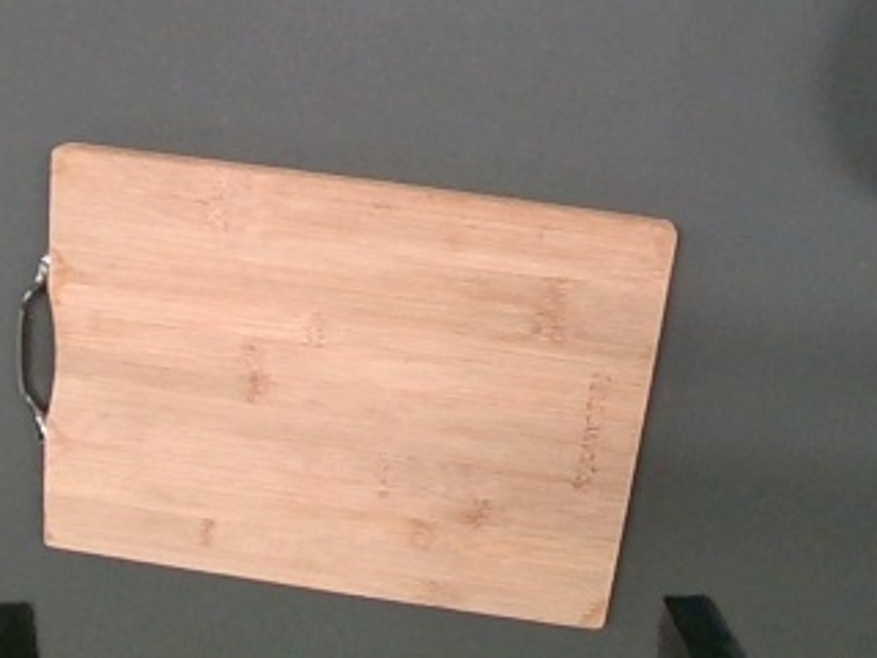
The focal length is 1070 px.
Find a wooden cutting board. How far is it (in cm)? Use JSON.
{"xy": [341, 385], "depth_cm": 57.9}
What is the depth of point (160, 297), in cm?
57.6
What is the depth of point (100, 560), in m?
0.630
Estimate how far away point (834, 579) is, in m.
0.598
